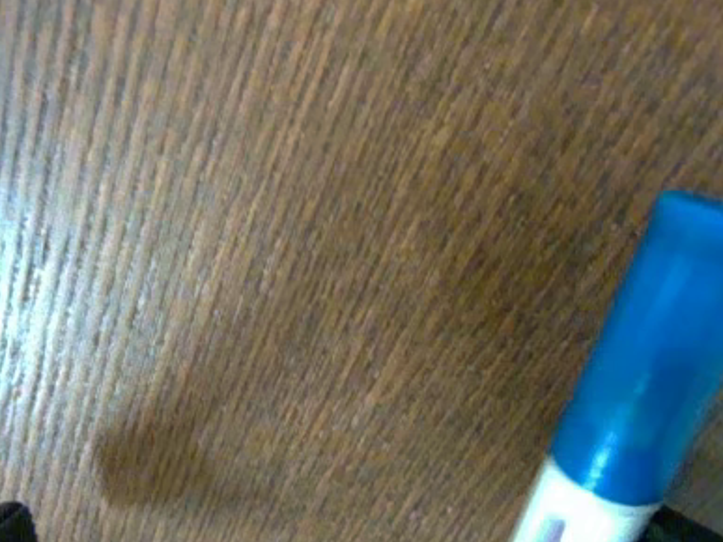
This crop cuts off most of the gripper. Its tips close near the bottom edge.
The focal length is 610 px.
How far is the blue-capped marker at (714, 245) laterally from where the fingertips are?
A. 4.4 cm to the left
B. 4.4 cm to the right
B.
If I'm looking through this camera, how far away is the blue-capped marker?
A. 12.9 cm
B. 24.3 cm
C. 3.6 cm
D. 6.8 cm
D.
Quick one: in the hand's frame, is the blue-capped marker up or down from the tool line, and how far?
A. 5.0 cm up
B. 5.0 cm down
A.
